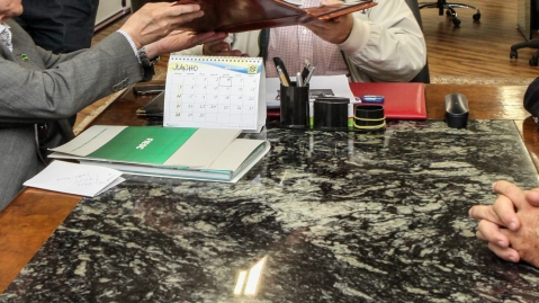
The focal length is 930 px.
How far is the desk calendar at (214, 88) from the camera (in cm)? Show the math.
Edges: (164, 93), (265, 93)
Physical size ≈ 23.4 cm
Size in pixels = 265 − 164 = 101 px
Distance from the camera = focal length × physical size ÷ size in pixels = 930 × 23.4 ÷ 101 = 215.5 cm
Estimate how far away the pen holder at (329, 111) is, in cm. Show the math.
Edges: (313, 113), (348, 113)
Physical size ≈ 8.2 cm
Size in pixels = 348 − 313 = 35 px
Distance from the camera = focal length × physical size ÷ size in pixels = 930 × 8.2 ÷ 35 = 217.9 cm
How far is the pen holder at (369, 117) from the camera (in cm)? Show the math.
Edges: (353, 118), (385, 118)
Physical size ≈ 7.4 cm
Size in pixels = 385 − 353 = 32 px
Distance from the camera = focal length × physical size ÷ size in pixels = 930 × 7.4 ÷ 32 = 215.1 cm
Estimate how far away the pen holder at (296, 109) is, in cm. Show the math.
Edges: (294, 83), (294, 128)
Physical size ≈ 10.5 cm
Size in pixels = 128 − 83 = 45 px
Distance from the camera = focal length × physical size ÷ size in pixels = 930 × 10.5 ÷ 45 = 217.0 cm
